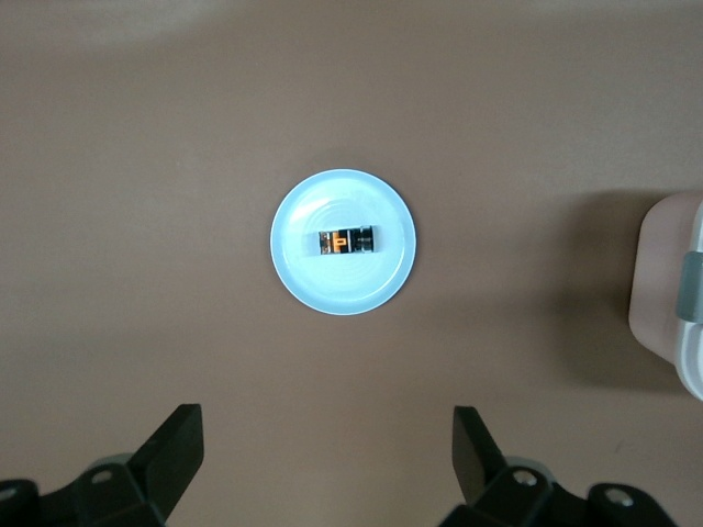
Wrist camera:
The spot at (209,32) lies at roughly 0.540 meters from the camera.
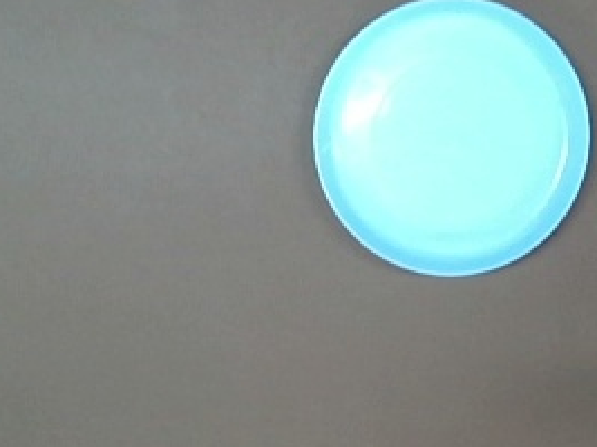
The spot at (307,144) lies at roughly 0.618 meters from the camera.
